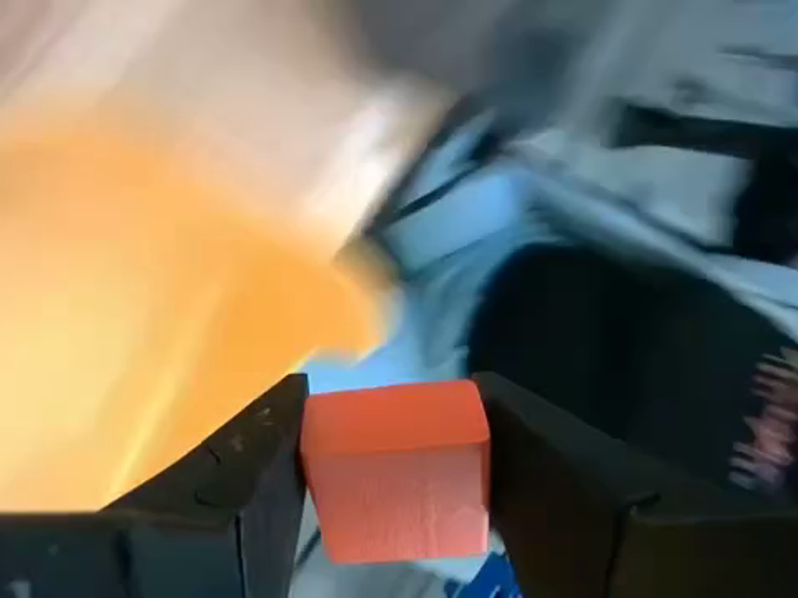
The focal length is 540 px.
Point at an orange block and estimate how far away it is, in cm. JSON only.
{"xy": [394, 439], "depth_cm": 8.3}
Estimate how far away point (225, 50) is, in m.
0.192
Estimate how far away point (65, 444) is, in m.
0.204
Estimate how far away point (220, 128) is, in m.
0.202
